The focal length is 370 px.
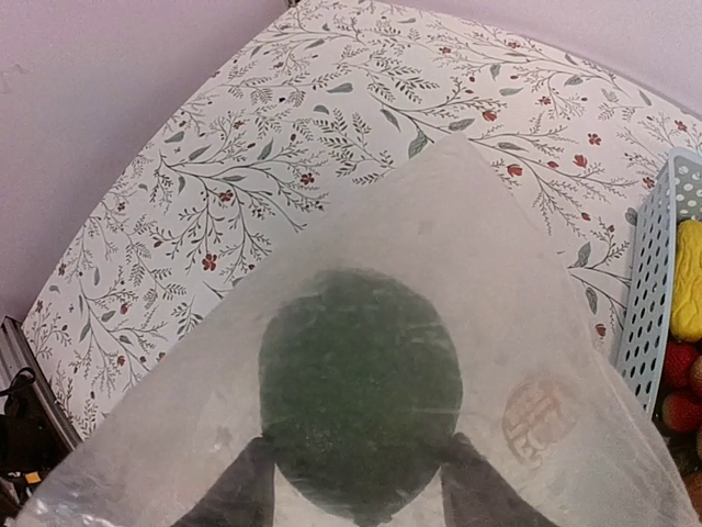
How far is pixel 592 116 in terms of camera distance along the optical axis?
333mm

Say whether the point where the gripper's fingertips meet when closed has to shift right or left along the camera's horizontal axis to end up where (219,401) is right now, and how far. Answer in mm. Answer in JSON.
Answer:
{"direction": "left", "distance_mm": 123}

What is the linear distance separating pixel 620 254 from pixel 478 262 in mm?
134

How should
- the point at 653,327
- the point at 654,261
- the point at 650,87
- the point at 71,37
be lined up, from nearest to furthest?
1. the point at 653,327
2. the point at 654,261
3. the point at 71,37
4. the point at 650,87

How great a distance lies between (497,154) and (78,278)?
50.2 cm

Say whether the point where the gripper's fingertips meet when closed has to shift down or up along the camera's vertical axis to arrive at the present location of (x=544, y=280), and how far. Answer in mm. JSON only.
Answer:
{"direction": "up", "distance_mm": 37}

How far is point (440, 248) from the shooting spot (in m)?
0.315

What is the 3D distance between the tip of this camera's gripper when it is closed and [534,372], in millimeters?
225

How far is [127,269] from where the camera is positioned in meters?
0.368

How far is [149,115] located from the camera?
1.556 feet

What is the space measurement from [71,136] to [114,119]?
0.226 ft

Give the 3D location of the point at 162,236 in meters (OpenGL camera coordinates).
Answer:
(-0.208, 0.027, -0.375)

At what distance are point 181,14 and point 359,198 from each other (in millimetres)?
411

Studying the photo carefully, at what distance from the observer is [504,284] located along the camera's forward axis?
0.291 m

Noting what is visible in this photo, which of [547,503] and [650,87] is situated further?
[650,87]

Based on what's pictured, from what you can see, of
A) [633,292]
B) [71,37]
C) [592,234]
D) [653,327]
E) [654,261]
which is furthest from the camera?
[71,37]

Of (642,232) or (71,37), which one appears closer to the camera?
(642,232)

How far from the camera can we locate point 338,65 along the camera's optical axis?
0.432 metres

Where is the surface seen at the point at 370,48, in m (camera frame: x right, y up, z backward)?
(0.023, 0.277, -0.435)

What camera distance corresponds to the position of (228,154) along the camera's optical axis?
0.403 metres

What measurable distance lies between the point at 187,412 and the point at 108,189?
0.355m

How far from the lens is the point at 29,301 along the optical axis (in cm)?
40.2

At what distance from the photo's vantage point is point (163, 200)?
15.63 inches

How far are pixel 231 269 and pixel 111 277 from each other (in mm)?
167

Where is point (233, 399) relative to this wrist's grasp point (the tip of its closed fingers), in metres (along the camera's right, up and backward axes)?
(-0.110, -0.072, -0.219)

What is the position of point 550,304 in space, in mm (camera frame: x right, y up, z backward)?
(160, -35, -274)

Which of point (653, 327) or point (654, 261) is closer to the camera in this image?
point (653, 327)
